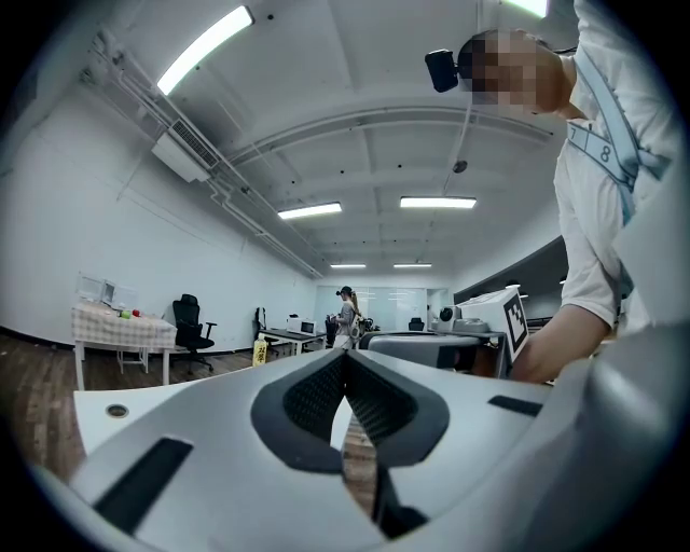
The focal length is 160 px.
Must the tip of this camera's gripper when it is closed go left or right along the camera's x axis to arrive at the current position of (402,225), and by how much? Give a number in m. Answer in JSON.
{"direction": "right", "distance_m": 1.514}

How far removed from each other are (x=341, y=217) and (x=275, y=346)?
3714 millimetres

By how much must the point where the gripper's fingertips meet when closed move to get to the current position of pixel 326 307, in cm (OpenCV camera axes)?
(-71.2, 115.8, 573.0)

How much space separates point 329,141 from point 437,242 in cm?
416.7

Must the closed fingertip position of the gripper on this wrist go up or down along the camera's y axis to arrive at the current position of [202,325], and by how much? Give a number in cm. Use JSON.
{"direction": "down", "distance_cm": 73.1}

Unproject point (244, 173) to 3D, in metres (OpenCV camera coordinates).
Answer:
(-1.894, -1.907, 2.474)

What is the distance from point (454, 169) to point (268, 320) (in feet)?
15.78

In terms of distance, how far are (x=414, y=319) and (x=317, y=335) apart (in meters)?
3.35

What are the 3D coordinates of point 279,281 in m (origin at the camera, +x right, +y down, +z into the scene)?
(-1.880, 0.209, 4.475)

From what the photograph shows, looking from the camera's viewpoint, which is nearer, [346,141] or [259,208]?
[346,141]

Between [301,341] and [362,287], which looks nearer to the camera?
[301,341]

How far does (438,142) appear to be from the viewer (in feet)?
5.94

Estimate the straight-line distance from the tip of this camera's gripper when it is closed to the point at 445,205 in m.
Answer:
2.65

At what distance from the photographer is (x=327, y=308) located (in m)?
5.82

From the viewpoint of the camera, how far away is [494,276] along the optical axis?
308.5 cm

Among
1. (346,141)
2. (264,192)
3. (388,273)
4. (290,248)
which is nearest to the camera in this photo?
(346,141)

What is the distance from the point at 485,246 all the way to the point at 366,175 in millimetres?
3436

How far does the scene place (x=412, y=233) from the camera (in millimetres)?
4403

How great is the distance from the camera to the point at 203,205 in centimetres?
222.4

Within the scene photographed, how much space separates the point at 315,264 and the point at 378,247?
2433 millimetres

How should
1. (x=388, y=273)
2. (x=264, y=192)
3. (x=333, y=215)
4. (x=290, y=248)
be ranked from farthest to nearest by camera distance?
(x=388, y=273)
(x=290, y=248)
(x=333, y=215)
(x=264, y=192)

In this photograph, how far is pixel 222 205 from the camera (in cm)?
225.2

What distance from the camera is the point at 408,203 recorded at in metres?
2.13

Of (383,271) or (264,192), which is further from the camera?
(383,271)

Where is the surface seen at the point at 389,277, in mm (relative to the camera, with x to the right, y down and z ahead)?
(1583, 106, 5704)

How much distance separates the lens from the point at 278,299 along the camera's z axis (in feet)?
14.52

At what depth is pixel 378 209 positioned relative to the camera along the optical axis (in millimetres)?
3588
